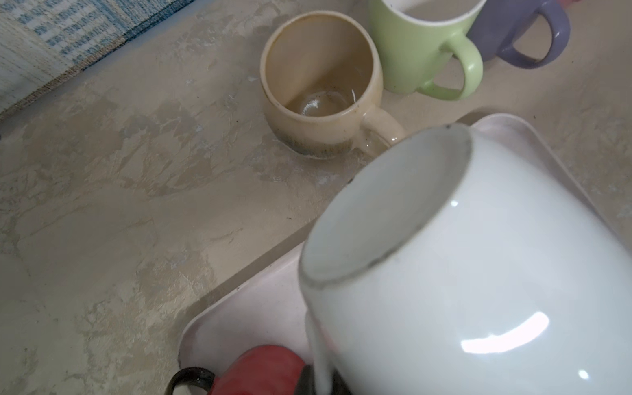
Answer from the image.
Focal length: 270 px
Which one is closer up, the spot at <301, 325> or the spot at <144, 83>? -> The spot at <301, 325> is closer to the camera.
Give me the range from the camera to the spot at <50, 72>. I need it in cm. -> Roughly 30.6 centimeters from the viewpoint.
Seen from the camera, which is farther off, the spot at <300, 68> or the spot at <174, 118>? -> The spot at <174, 118>, it's more distant.
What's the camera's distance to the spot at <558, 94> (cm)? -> Roughly 23.9 centimeters from the viewpoint.
